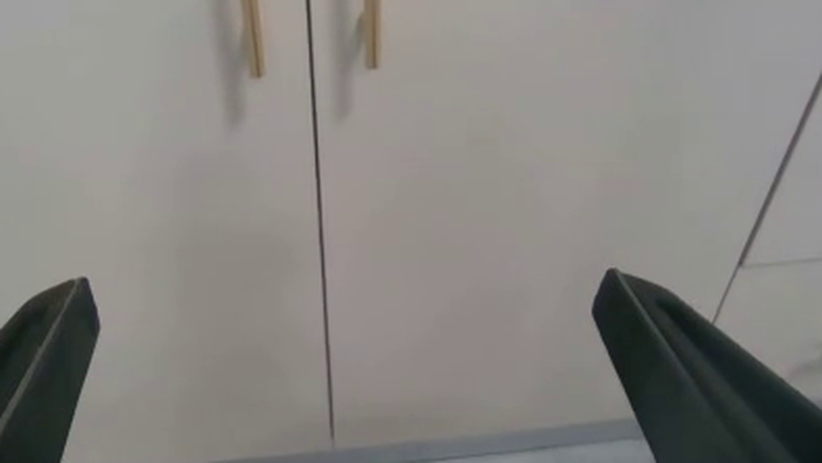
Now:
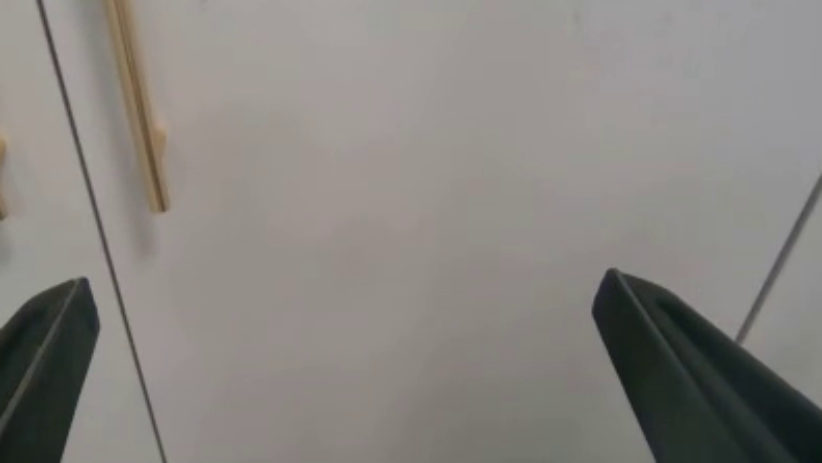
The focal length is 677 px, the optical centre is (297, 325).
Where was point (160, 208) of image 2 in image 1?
[372, 65]
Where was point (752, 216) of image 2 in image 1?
[785, 66]
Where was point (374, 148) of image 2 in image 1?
[524, 17]
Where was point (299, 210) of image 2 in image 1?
[466, 68]
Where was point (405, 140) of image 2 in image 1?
[545, 10]
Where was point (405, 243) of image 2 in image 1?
[537, 95]
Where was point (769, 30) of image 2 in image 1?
out of view
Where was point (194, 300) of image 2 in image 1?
[379, 147]
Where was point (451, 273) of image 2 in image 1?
[567, 119]
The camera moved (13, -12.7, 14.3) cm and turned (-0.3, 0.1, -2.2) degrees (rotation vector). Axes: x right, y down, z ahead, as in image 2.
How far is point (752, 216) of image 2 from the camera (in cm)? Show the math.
Match in image 1: (785, 66)
Lens distortion: too large to triangulate
Estimated depth ~ 37.0 cm
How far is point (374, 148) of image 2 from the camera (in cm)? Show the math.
Match in image 1: (524, 17)
Lens distortion: small
Without the rotation = (524, 17) rotated by (0.3, -0.1, 2.2) degrees = (535, 22)
Disparity in x = 535 - 374 = 161 px
Pixels from centre = 535 - 297 = 238 px
Depth = (focal length * move right - pixels from centre * move ahead) / disparity = (677 * 13 - 238 * 14.3) / 161 = (8801 - 3403.4) / 161 = 5397.6 / 161 = 33.5 cm
